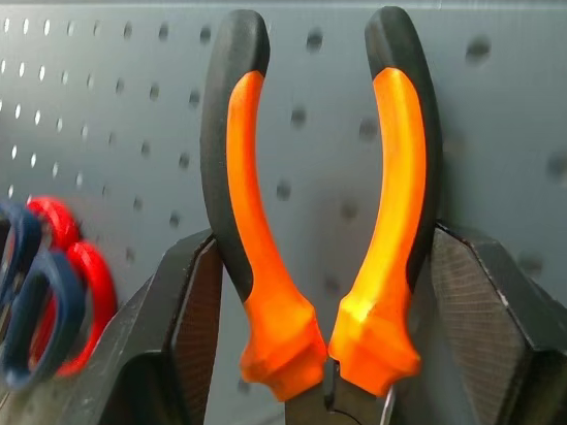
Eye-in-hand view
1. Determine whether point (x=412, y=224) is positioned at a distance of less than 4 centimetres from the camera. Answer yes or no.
no
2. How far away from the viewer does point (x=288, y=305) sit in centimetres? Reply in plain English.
The depth is 8.7 centimetres.
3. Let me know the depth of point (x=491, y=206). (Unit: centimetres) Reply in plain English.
Point (x=491, y=206) sits about 10.0 centimetres away.
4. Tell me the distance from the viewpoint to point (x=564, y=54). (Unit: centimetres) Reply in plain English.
It's 9.1 centimetres away.
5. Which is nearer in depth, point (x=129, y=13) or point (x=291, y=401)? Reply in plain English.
Point (x=291, y=401) is closest.
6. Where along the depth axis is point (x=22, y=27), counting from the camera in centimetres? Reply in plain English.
Roughly 22.1 centimetres from the viewpoint.
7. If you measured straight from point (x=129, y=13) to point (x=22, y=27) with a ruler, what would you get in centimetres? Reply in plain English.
Looks like 9.6 centimetres.
